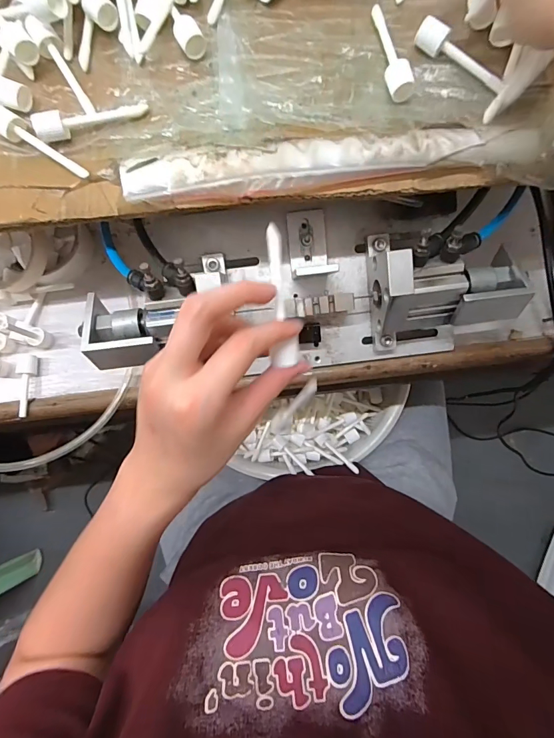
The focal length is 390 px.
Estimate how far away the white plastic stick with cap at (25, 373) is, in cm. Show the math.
Opposite edges: (25, 353), (25, 418)
Actual size: about 6.7 cm
Size in pixels = 418 - 353 = 65 px
Distance = focal length * actual size / size in pixels = 390 * 6.7 / 65 = 40.2 cm
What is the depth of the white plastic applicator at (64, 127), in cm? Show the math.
Opposite edges: (32, 129), (149, 110)
Actual size: about 8.8 cm
Size in pixels = sqrt((149 - 32)^2 + (129 - 110)^2) = 119 px
Distance = focal length * actual size / size in pixels = 390 * 8.8 / 119 = 28.8 cm
